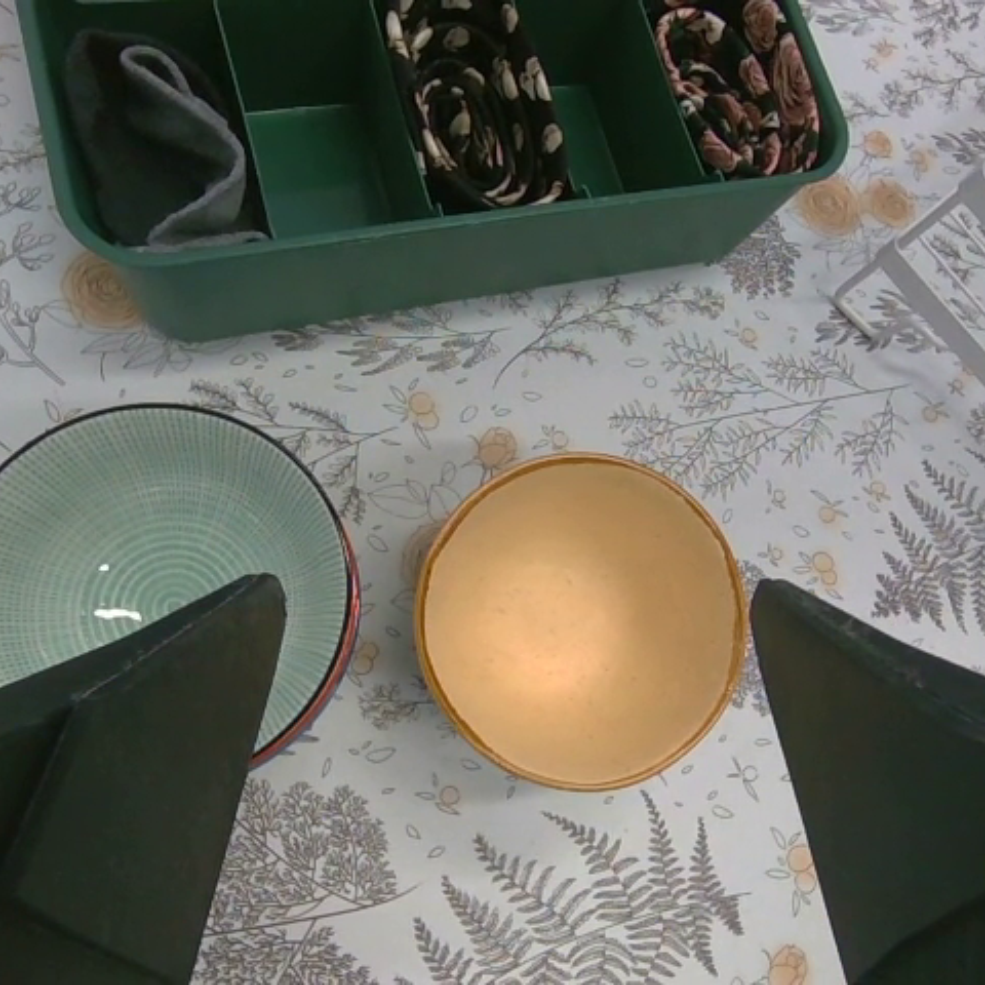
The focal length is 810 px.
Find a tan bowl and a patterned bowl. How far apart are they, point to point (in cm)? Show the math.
Tan bowl: pixel (583, 594), depth ≈ 31.9 cm
Patterned bowl: pixel (136, 507), depth ≈ 26.3 cm
Difference in the image plane ≈ 15.5 cm
Depth difference = 31.9 - 26.3 = 5.6 cm
Distance = √(difference in the image plane² + depth difference²) = √(15.5² + 5.6²) = 16.5 cm
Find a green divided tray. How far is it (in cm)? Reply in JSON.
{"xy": [364, 245], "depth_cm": 28.2}
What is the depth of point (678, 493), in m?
0.280
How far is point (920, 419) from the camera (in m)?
0.415
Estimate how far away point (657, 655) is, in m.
0.294
